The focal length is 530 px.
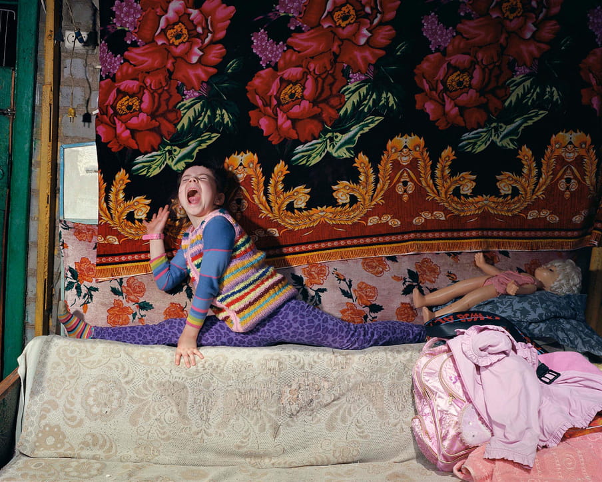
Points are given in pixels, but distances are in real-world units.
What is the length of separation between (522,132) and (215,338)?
1.71 m

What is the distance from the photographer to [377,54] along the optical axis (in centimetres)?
242

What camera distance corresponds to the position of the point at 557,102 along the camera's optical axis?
2.47 metres

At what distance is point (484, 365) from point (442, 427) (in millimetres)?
279

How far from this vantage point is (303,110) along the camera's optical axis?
2434mm

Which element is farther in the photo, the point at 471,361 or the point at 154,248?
the point at 154,248

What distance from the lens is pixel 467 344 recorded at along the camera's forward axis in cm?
205

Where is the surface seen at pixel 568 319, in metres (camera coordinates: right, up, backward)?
(1.23, -0.36, -2.42)

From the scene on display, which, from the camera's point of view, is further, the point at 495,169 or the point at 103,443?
the point at 495,169

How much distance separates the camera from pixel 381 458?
214 cm

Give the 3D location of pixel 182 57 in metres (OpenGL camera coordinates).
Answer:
(-0.54, 0.83, -2.39)

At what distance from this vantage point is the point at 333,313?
2.57m

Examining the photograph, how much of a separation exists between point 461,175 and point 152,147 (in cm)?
145

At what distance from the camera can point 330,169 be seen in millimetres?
2473

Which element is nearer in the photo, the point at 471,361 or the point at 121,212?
the point at 471,361

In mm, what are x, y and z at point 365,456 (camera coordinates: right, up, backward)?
(260, -872, -2137)

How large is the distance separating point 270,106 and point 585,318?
6.06ft

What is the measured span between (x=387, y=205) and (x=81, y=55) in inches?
63.7

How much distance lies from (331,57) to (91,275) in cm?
152

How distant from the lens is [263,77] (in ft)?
7.91

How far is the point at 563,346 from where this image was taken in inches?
92.7
